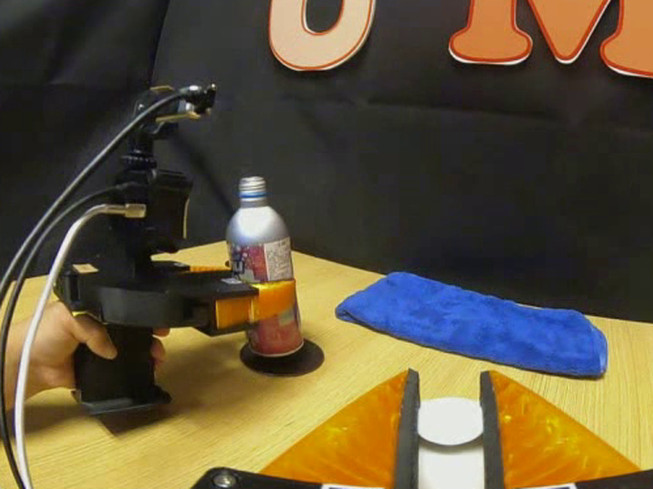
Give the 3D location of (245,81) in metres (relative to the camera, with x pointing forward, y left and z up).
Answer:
(0.828, 0.193, 0.382)

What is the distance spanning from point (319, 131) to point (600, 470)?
71.4 cm

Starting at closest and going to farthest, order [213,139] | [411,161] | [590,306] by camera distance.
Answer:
[590,306] < [411,161] < [213,139]

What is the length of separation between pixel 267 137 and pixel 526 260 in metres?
0.555

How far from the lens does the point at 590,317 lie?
1.677ft

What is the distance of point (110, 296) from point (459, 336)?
0.389 metres

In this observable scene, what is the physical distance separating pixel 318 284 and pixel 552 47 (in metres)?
0.542

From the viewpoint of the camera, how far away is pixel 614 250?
45.8 centimetres

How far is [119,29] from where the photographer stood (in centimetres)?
91.4

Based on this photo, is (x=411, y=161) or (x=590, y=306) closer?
(x=590, y=306)

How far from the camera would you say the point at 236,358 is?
1.548ft

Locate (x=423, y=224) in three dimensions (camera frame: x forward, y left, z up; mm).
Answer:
(639, -151, 35)

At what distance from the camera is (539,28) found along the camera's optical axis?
1.402 feet

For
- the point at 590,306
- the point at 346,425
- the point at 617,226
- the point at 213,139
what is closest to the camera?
the point at 346,425

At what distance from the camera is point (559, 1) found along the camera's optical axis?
39.4cm

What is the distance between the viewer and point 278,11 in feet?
2.423

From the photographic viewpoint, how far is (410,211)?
2.121 feet

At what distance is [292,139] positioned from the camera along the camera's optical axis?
2.519 ft

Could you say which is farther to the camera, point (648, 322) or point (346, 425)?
point (648, 322)

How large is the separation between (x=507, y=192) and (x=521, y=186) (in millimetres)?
24

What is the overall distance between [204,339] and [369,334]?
0.215 meters

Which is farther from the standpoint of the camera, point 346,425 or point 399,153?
point 399,153

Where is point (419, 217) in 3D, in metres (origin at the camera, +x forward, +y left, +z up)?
(0.640, -0.145, 0.047)
